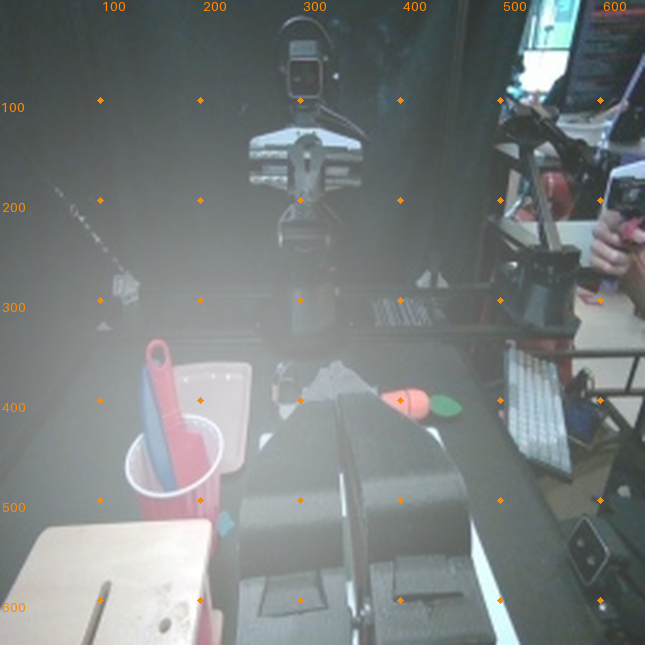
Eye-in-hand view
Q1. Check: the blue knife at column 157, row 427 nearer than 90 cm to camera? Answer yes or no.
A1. yes

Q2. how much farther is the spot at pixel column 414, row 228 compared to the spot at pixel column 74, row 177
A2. About 17.6 cm.

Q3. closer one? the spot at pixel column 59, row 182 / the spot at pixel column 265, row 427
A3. The spot at pixel column 265, row 427 is closer to the camera.

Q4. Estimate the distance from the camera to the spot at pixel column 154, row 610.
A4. 28.2 cm.

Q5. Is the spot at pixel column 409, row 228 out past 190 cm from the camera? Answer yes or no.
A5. no

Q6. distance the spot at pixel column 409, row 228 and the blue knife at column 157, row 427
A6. My estimate is 68.3 cm.

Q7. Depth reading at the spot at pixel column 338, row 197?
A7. Approximately 87.4 cm.

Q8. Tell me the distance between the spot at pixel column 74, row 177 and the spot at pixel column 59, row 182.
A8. It's about 4.6 cm.

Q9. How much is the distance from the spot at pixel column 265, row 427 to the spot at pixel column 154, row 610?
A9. That's roughly 30.9 cm.

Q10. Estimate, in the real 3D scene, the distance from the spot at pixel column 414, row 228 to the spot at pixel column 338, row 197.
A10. Estimated: 18.7 cm.

